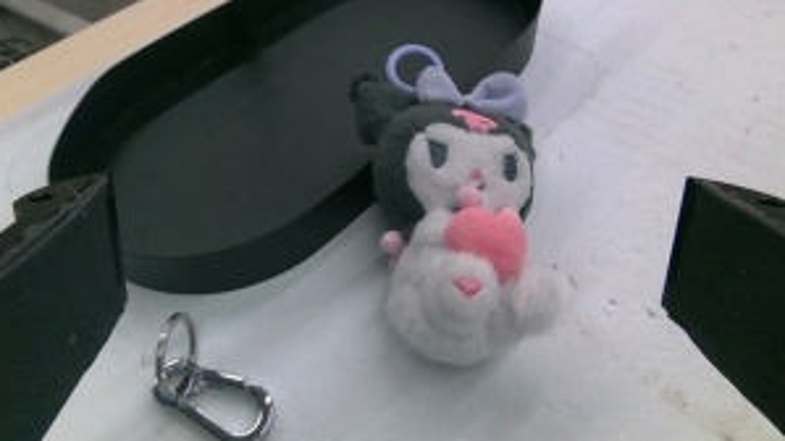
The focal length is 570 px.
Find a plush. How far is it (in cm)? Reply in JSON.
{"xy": [468, 303], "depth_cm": 17.5}
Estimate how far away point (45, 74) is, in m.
0.396
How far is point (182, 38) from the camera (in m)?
0.331
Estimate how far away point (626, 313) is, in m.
0.221
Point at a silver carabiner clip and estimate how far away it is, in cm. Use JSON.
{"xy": [179, 368], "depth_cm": 22.1}
